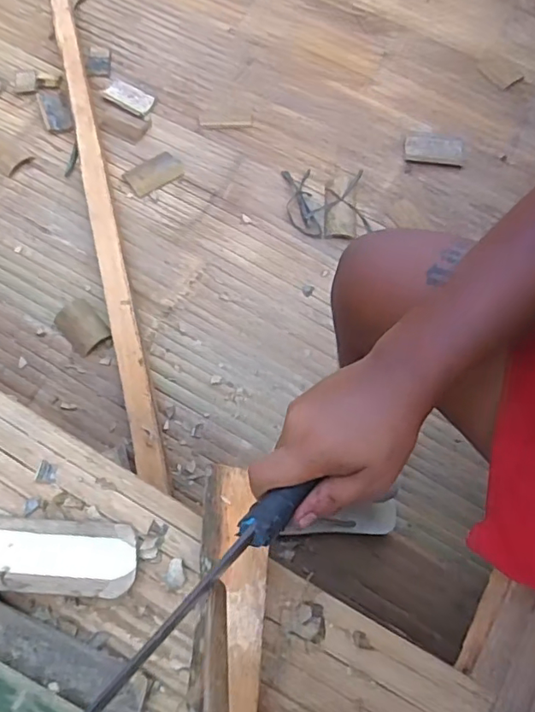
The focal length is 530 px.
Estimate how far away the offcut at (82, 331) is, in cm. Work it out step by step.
Endpoints: (64, 305), (97, 346)
Actual size ~ 10.1 cm
Size in the image = sqrt((97 - 64)**2 + (346 - 305)**2) = 53 px
Distance from the camera = focal length * actual size / size in the image = 530 * 10.1 / 53 = 101.0 cm
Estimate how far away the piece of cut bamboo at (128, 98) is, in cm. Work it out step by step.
Endpoints: (107, 87), (151, 110)
Actual size ~ 11.5 cm
Size in the image = sqrt((151 - 107)**2 + (110 - 87)**2) = 50 px
Distance from the camera = focal length * actual size / size in the image = 530 * 11.5 / 50 = 121.9 cm
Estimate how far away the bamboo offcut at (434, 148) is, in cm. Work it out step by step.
Endpoints: (403, 146), (464, 152)
Actual size ~ 13.8 cm
Size in the image = sqrt((464 - 403)**2 + (152 - 146)**2) = 61 px
Distance from the camera = focal length * actual size / size in the image = 530 * 13.8 / 61 = 119.9 cm
